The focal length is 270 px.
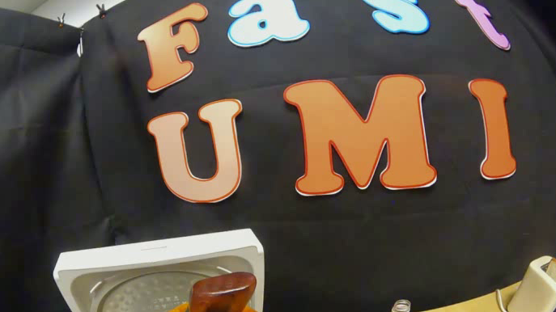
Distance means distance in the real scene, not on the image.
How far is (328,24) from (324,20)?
0.020 m

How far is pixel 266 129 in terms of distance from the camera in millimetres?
658

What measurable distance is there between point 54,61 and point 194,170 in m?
0.760

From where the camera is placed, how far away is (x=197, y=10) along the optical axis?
699 mm

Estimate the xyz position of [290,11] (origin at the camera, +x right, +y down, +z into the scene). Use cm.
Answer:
(6.8, -47.9, 64.8)

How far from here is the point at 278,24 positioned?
654mm

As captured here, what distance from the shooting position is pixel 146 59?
73.3 cm

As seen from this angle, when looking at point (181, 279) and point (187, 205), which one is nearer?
point (181, 279)

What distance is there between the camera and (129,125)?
0.746 metres

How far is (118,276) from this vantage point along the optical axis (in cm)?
18.3

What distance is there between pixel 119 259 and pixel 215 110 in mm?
554

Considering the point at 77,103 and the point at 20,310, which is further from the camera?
the point at 77,103

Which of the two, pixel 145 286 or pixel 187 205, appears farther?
pixel 187 205

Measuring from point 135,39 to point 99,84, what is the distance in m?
0.239

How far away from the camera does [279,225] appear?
65.3 centimetres

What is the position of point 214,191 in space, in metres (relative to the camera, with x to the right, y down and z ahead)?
(-0.173, 0.113, 0.690)

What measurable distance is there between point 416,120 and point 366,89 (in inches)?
6.10

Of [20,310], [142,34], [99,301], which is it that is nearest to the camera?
[99,301]

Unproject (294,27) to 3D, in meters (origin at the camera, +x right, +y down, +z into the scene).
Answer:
(0.071, -0.411, 0.647)

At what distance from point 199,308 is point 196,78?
73.0cm

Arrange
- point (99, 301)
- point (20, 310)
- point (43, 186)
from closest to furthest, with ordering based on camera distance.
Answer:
point (99, 301) → point (20, 310) → point (43, 186)

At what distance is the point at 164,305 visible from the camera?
0.210 metres

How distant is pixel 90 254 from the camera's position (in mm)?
184
